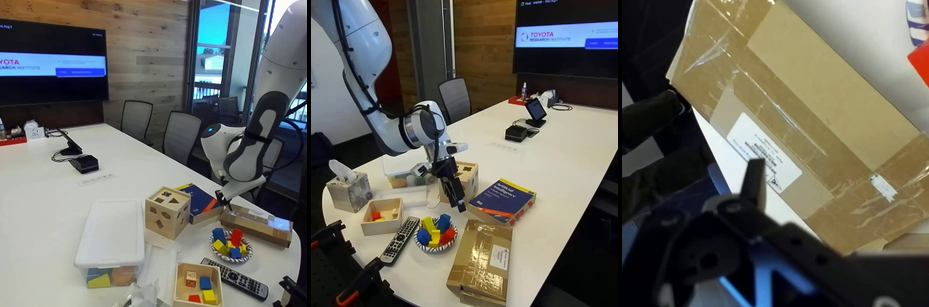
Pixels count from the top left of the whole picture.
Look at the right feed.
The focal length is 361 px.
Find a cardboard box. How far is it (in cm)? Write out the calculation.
Location: (818, 105)
Opposite edges: (690, 12), (913, 225)
Apparent span = sqrt((913 - 690)**2 + (225 - 12)**2) = 308 px
Real span ~ 24.7 cm
Distance = focal length * real span / apparent span = 361 * 24.7 / 308 = 29.0 cm
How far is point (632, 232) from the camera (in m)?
2.34
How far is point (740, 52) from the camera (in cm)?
28.8
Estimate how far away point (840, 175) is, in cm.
29.5
